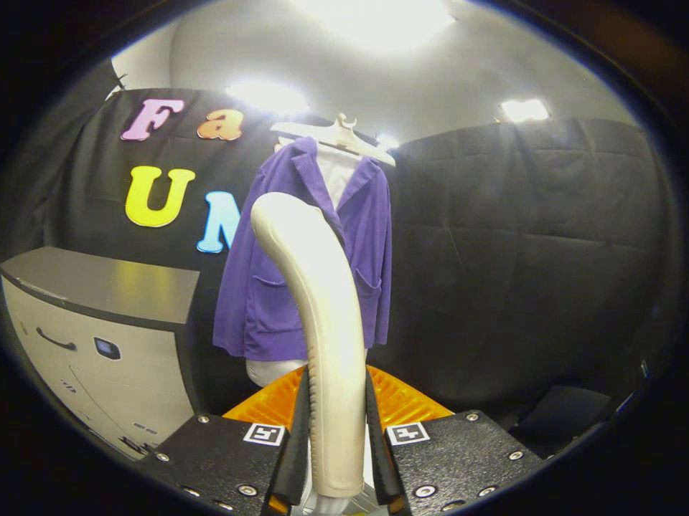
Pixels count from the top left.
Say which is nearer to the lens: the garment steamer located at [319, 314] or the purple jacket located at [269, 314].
The garment steamer is closer.
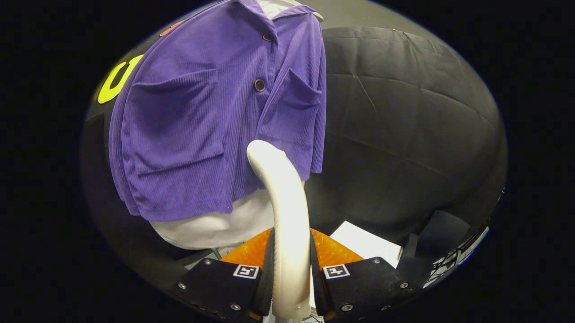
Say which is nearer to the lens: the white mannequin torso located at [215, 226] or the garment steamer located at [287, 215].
The garment steamer is closer.
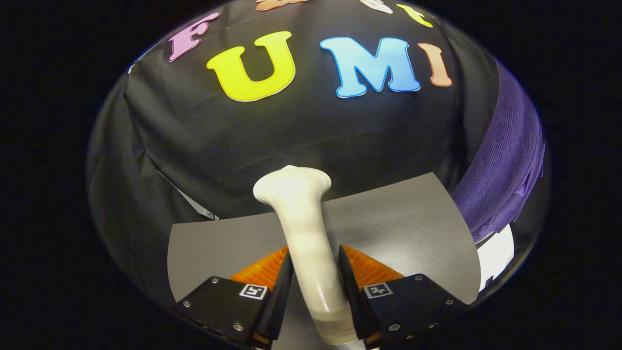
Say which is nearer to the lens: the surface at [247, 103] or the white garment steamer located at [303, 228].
The white garment steamer located at [303, 228] is closer.
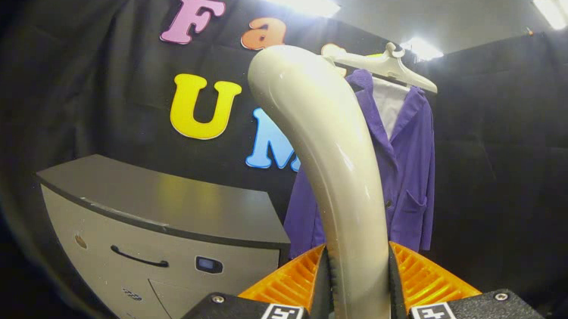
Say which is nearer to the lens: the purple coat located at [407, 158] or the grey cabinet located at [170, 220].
The grey cabinet is closer.
